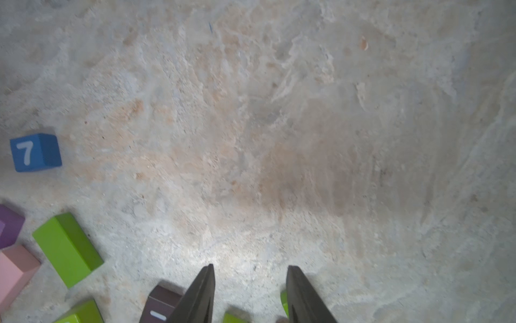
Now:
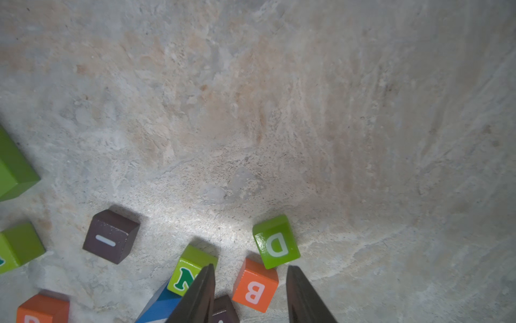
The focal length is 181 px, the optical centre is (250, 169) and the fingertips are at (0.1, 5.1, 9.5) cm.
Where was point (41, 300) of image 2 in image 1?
out of view
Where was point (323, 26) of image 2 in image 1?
[324, 130]
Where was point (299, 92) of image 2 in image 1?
[310, 180]
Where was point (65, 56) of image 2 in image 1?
[128, 167]
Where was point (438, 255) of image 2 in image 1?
[452, 311]
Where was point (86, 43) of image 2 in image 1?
[144, 157]
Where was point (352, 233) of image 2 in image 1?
[369, 295]
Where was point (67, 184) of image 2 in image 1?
[124, 265]
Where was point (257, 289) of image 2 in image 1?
out of view
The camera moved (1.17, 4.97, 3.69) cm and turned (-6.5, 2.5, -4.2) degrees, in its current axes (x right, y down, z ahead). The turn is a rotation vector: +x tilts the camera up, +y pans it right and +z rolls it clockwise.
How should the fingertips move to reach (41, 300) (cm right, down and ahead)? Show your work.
Same point in image 1: out of view, so can't triangulate
Depth ≈ 16.1 cm
Right of the camera ≈ -18.8 cm
Down from the camera ≈ 10.9 cm
Offset = (right, down, depth) - fingertips = (-18.8, 10.9, 16.1) - (0.1, 5.1, 9.5) = (-18.9, 5.8, 6.6) cm
If I closed now, would that point be between the fingertips? no
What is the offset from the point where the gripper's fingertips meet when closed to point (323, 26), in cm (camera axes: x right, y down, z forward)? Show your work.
Same point in image 1: (324, 130)
Lens distortion: small
Without the rotation = (324, 130) rotated by (6.5, -2.5, 4.2) degrees = (320, 114)
Shift in y = 114 - 26 = 88 px
Pixels from centre = 114 - 169 = -55 px
Depth = (focal length * move down - pixels from centre * move ahead) / shift = (181 * 4.97 - (-55) * 3.69) / 88 = (899.57 - (-202.95)) / 88 = 1102.52 / 88 = 12.5 cm
Right of the camera ≈ 5.0 cm
Down from the camera ≈ -9.2 cm
Offset = (right, down, depth) - fingertips = (5.0, -9.2, 12.5) - (0.1, 5.1, 9.5) = (4.9, -14.3, 3.0) cm
If I closed now, would that point be between the fingertips? no
